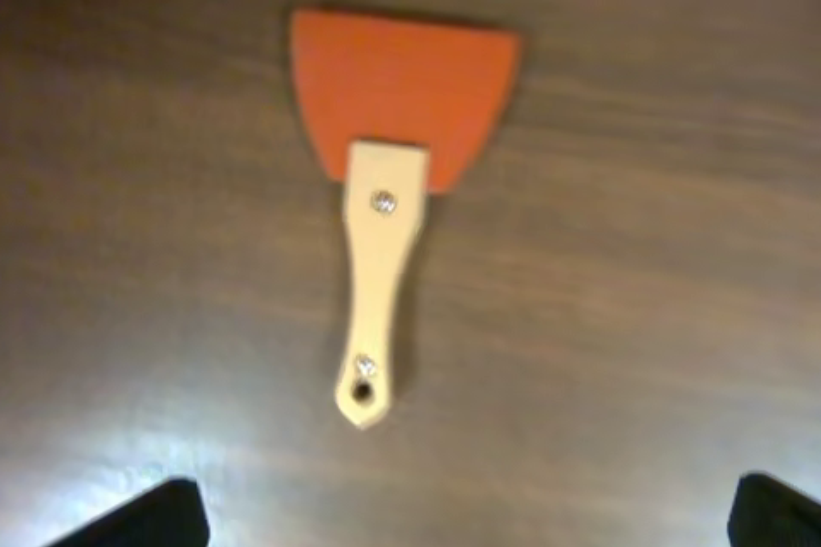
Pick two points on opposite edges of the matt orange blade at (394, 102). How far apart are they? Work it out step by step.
Physical span ≈ 8.9 cm
Edge pixels: (296, 91), (498, 115)
Apparent span = √((498 - 296)² + (115 - 91)²) = 203 px
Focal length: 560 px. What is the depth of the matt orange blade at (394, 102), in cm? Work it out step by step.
Distance from the camera = focal length × physical span / apparent span = 560 × 8.9 / 203 = 24.6 cm
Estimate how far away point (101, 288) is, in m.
0.273
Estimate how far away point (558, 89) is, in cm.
25.2
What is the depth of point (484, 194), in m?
0.259
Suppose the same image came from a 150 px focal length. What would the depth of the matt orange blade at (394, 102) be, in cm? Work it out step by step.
Distance from the camera = focal length × physical span / apparent span = 150 × 8.9 / 203 = 6.6 cm
